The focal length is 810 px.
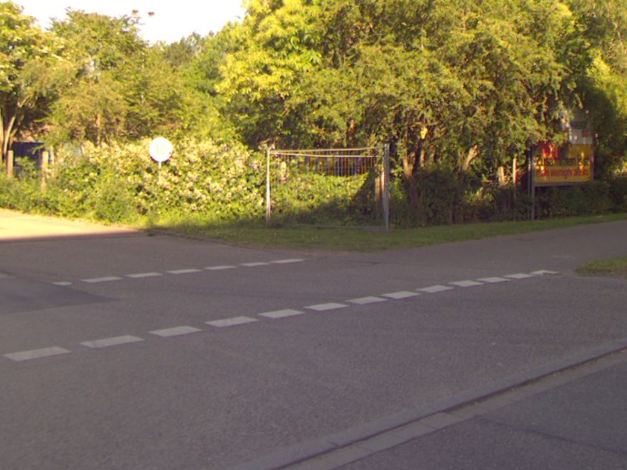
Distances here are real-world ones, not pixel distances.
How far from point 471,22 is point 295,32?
16.6ft

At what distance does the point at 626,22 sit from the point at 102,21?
28.3 m

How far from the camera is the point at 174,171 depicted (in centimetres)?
2166

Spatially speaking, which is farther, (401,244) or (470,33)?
(470,33)

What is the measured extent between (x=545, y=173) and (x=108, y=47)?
52.0 ft

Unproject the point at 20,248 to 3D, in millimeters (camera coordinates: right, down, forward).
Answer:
(-4982, 239, 13399)

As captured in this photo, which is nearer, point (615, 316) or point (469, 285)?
point (615, 316)

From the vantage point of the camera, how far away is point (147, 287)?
9575 millimetres

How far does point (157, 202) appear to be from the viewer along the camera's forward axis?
20.1 meters

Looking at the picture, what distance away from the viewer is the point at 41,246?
1373cm

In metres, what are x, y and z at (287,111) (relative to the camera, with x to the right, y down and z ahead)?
(-0.87, -3.82, 25.75)

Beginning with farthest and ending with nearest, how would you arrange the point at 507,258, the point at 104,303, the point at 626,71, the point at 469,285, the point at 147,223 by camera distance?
the point at 626,71, the point at 147,223, the point at 507,258, the point at 469,285, the point at 104,303

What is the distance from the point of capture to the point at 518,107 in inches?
889

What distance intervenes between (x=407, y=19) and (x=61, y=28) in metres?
13.3

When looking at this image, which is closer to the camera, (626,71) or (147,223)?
(147,223)

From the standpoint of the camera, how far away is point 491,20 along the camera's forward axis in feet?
62.1

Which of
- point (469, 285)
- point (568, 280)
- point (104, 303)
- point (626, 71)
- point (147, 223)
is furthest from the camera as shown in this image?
point (626, 71)

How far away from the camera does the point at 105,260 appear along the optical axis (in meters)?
12.0

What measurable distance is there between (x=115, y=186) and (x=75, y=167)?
3.20 m

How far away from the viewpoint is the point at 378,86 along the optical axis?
63.6 ft

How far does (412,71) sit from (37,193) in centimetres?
1083

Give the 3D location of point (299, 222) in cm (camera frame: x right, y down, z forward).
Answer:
(-36, -28, 1933)

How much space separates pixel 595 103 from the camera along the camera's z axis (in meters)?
27.9
